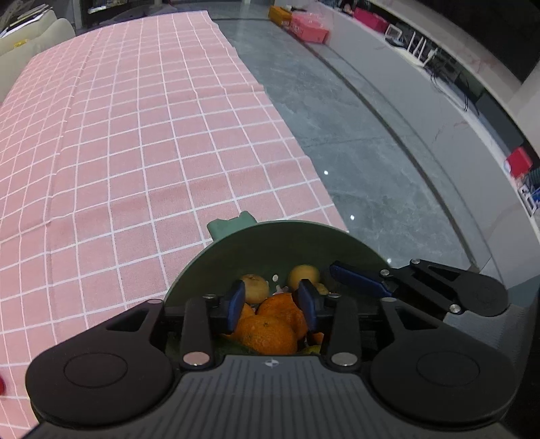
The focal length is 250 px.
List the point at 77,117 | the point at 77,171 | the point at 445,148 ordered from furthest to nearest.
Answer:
the point at 445,148 → the point at 77,117 → the point at 77,171

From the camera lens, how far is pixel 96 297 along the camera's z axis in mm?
190

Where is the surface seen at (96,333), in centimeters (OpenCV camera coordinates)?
(-5.7, 3.4, 6.1)

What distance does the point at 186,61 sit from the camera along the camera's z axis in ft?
1.265

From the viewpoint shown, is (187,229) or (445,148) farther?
(445,148)

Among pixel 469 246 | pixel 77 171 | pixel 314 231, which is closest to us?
pixel 314 231

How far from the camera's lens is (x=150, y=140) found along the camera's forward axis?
0.283 m

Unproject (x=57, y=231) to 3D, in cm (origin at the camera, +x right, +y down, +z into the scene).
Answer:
(-23.8, 0.5, 20.4)

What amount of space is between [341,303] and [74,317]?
0.238 m

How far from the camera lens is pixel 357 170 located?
90.8 centimetres

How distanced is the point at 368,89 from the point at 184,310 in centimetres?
157.6

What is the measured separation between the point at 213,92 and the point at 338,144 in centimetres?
71.7

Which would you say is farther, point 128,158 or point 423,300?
point 128,158

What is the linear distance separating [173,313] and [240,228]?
84 millimetres

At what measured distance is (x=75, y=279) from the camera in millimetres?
190

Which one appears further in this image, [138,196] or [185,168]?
[185,168]

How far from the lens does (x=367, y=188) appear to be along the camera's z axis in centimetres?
87.2

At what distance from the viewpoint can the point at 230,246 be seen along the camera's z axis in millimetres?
168

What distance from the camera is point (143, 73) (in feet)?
1.145

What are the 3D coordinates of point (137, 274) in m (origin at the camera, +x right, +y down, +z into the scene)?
(-0.127, 0.045, 0.211)

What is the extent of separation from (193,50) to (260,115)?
0.862 feet

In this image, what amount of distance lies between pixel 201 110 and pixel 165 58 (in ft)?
0.677

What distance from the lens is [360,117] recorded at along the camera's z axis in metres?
1.087
